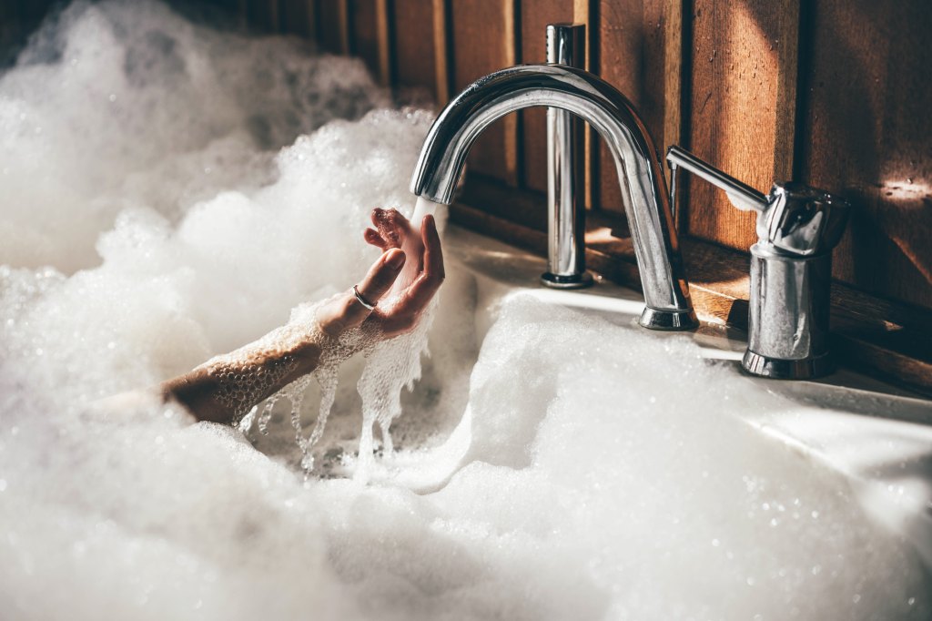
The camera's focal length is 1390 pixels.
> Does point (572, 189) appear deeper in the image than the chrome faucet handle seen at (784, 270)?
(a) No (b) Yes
(b)
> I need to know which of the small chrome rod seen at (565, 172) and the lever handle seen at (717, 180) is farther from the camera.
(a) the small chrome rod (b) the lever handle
(a)
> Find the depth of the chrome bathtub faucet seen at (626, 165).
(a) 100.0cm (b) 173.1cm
(a)
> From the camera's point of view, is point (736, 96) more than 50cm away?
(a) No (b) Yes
(b)
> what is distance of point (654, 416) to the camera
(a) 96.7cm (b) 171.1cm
(a)
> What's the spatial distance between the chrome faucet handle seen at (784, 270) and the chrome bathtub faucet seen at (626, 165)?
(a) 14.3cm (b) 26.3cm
(a)
